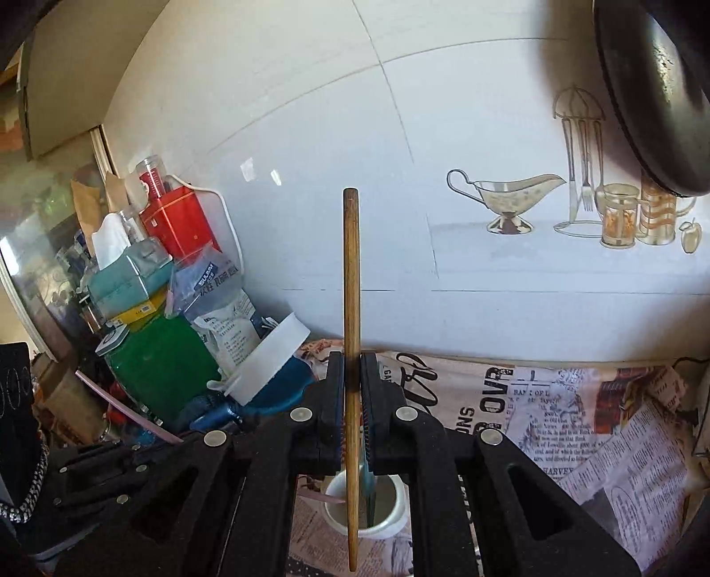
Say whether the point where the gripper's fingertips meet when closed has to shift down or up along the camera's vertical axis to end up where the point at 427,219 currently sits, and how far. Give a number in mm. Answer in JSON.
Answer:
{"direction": "up", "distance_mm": 123}

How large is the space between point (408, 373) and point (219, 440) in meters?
0.427

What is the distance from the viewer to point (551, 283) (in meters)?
0.264

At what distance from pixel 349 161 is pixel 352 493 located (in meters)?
0.321

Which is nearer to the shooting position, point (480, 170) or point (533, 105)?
point (533, 105)

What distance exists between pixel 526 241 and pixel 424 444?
0.282 meters

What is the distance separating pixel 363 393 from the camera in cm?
8.9

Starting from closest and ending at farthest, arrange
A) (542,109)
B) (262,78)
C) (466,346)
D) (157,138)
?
(542,109) → (262,78) → (466,346) → (157,138)

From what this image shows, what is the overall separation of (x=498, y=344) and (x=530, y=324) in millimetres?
60

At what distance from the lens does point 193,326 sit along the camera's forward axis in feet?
1.214

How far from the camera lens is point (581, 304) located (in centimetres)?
25.2

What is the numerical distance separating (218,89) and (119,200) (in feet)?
1.705

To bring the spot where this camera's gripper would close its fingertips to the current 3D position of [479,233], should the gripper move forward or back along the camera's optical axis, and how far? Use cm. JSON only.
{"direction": "forward", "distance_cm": 15.2}

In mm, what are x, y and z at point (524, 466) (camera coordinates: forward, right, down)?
(49, 46, 45)

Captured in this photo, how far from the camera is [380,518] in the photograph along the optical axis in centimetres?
22.5

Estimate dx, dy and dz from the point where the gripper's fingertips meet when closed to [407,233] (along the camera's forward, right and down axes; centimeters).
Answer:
(19.7, 7.3, -11.0)

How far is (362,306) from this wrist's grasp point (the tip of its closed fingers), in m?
0.309

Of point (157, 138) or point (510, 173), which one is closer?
point (510, 173)

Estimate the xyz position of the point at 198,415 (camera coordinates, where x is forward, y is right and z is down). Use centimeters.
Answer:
(42.3, -28.0, 23.0)

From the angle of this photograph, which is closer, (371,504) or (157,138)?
(371,504)

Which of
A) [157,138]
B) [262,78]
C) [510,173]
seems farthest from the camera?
[157,138]

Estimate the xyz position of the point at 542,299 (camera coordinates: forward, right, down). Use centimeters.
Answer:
(28.2, 24.5, 0.8)

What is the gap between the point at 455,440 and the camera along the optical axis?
0.066 metres

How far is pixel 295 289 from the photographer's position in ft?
1.604

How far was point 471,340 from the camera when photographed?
1.217 ft

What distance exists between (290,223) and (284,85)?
207mm

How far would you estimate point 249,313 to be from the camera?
470 millimetres
